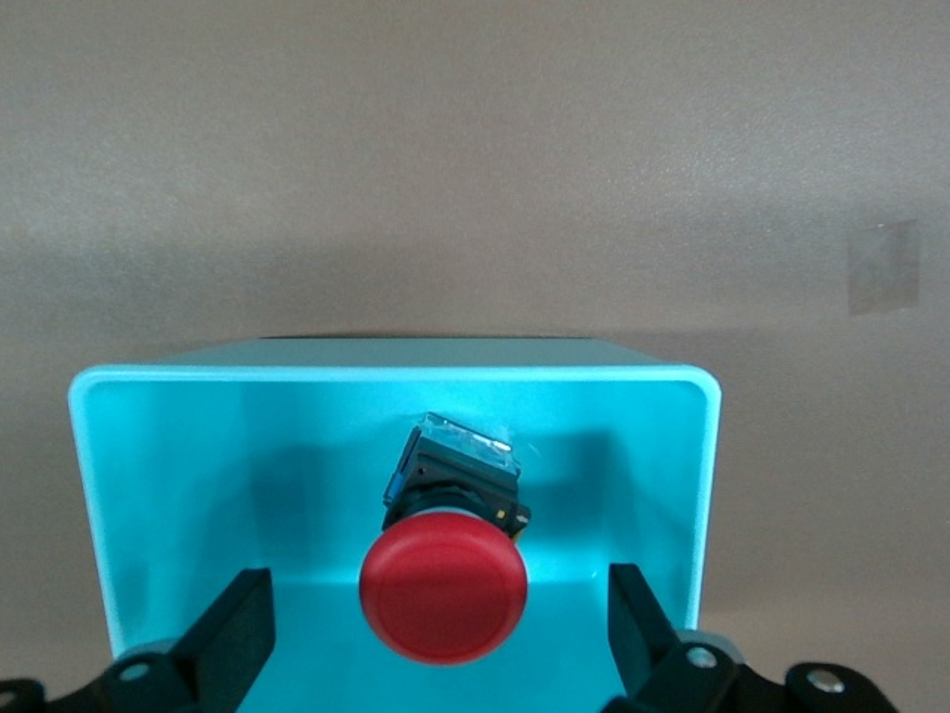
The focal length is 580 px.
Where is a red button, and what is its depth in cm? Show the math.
Location: (443, 580)
Endpoints: (359, 588), (526, 588)
Size in pixels = 526 - 359 = 167 px
Actual size ~ 3.7 cm
Distance = focal length * actual size / size in pixels = 580 * 3.7 / 167 = 12.9 cm
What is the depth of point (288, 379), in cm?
12.3
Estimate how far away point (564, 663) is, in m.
0.179
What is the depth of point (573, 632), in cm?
19.1
